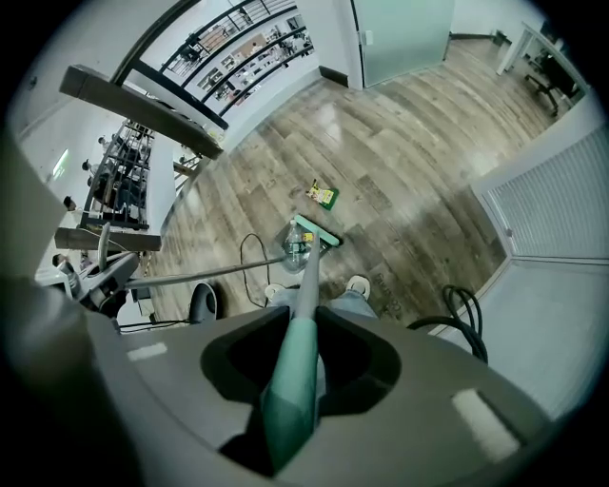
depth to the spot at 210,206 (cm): 100.3
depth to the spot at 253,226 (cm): 84.4
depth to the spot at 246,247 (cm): 85.6
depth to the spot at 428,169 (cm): 53.1
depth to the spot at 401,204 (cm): 58.0
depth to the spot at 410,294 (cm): 54.7
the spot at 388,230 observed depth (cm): 59.6
